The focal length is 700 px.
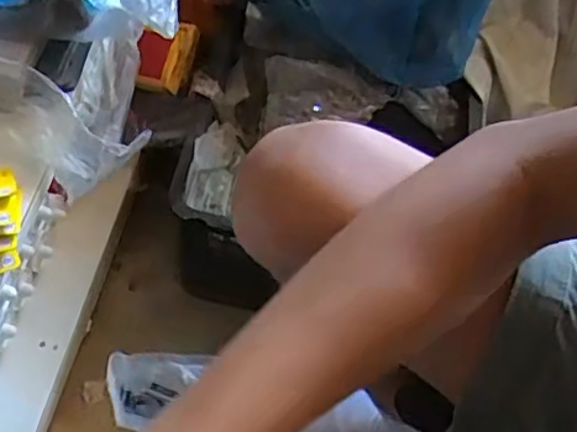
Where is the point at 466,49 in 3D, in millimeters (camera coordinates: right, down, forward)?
(206, -195, 841)

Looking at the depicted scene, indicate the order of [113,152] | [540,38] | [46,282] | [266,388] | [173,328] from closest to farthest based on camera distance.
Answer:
[266,388]
[113,152]
[46,282]
[173,328]
[540,38]

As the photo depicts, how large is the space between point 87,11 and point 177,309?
443 millimetres

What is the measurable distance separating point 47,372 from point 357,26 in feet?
1.684

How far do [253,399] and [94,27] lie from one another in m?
0.345

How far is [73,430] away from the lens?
2.482ft

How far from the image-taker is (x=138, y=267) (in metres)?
0.855

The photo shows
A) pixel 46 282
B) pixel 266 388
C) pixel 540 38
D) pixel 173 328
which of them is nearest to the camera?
pixel 266 388

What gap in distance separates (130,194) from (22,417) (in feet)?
0.905

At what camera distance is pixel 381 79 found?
846mm

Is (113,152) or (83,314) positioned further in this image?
(83,314)

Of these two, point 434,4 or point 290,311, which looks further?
point 434,4

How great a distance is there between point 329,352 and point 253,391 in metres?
0.035

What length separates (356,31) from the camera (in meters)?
0.807

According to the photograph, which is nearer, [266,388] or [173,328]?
[266,388]

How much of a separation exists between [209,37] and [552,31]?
0.440m

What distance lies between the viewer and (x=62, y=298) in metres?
0.768

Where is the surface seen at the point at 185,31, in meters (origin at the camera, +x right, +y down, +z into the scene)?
(-0.123, -0.221, 0.821)

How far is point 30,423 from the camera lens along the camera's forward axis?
2.280 ft

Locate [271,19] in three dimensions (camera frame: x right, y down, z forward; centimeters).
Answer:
(-2.1, -23.2, 81.6)

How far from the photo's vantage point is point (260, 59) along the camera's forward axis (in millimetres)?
841

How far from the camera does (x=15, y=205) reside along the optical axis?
18.03 inches

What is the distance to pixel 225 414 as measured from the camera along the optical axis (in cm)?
27.3
